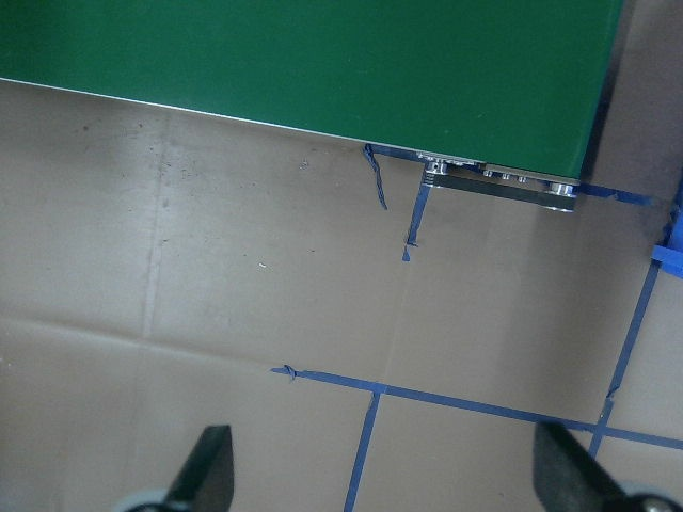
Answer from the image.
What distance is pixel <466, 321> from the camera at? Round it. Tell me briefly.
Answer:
Looks like 20 in.
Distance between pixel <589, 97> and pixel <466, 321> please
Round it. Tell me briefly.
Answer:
About 9 in.
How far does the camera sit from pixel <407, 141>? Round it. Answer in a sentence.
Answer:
It's about 16 in away.
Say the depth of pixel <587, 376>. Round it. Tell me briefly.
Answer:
About 20 in.
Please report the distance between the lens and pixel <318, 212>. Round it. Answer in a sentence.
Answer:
The depth is 19 in.
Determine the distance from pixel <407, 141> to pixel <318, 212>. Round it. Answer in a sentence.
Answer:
I'd say 5 in.
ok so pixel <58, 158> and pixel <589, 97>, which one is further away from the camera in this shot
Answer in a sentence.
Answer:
It would be pixel <58, 158>.
